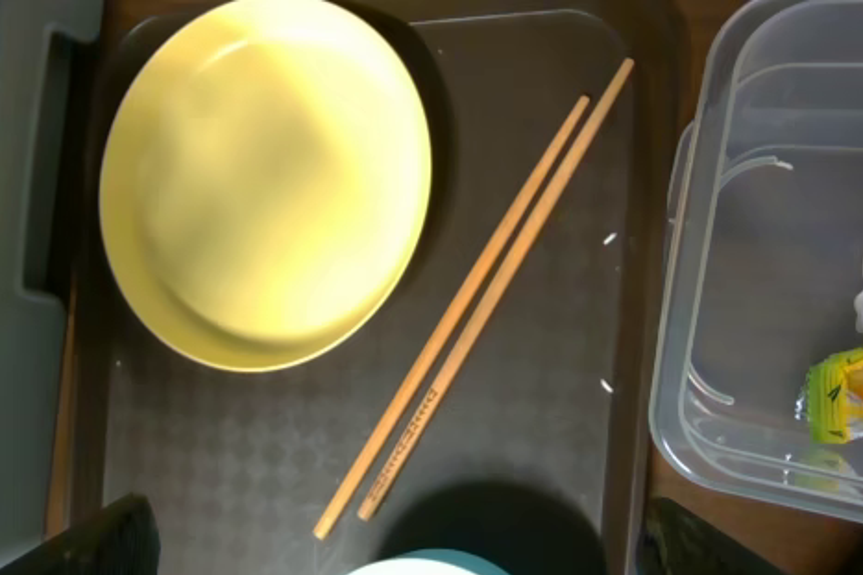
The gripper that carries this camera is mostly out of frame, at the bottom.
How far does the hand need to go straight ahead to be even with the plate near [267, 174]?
The plate near [267, 174]: 246 millimeters.

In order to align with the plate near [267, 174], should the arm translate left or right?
Left, that's it.

